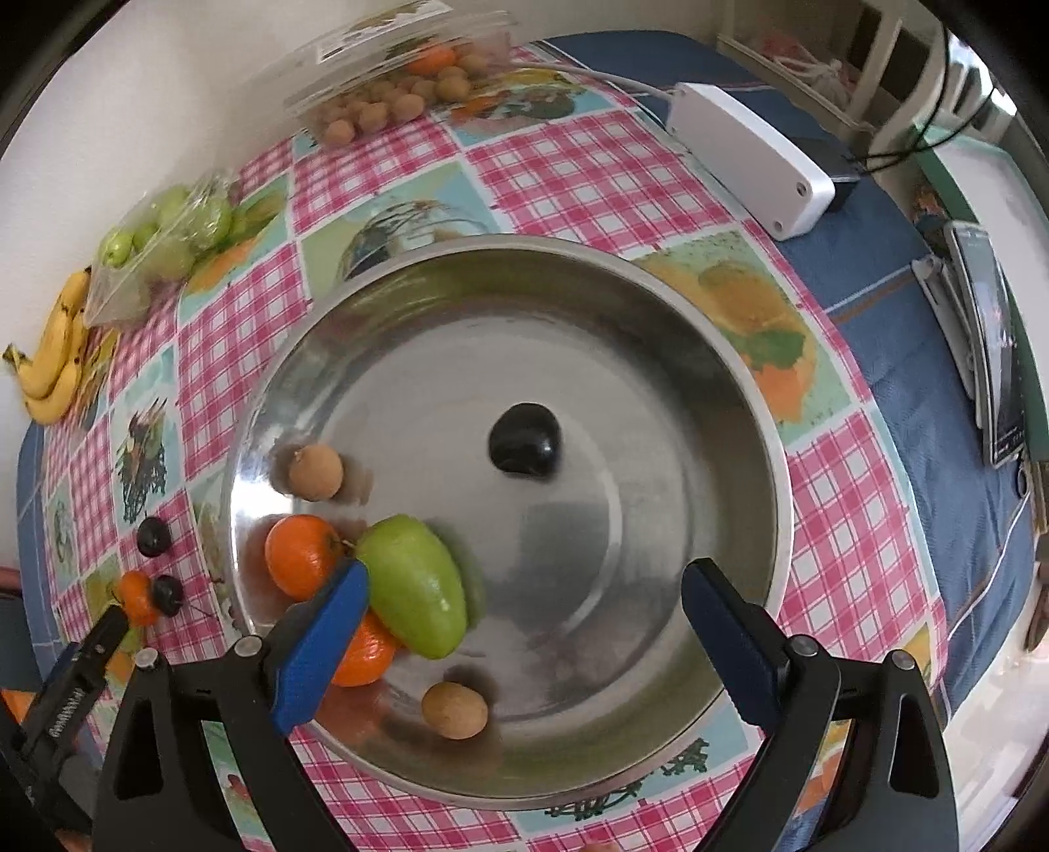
- Is the small dark fruit at 526,436 wider than 0.046 metres across?
- no
- In this photo, would you say the small dark fruit at 526,436 is down or up from the small brown fruit at 453,708?
- up
- Tell me whether the green fruit at 417,587 needs to go down or up in the image to reach the small dark fruit at 526,436.
- up
